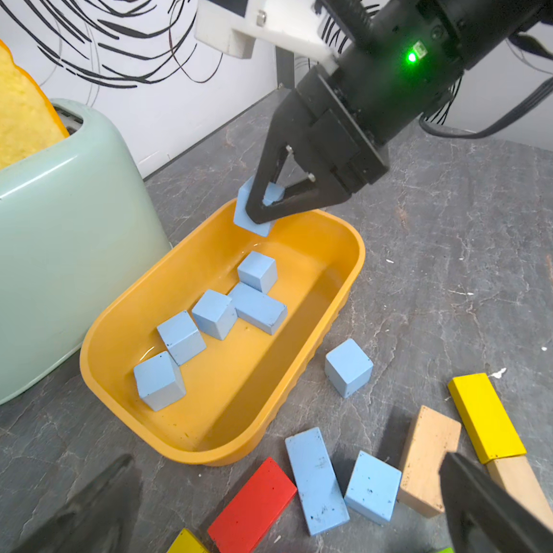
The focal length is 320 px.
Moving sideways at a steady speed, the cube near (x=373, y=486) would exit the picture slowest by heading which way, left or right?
Left.
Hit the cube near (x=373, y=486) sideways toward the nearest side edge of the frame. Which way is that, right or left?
Right.
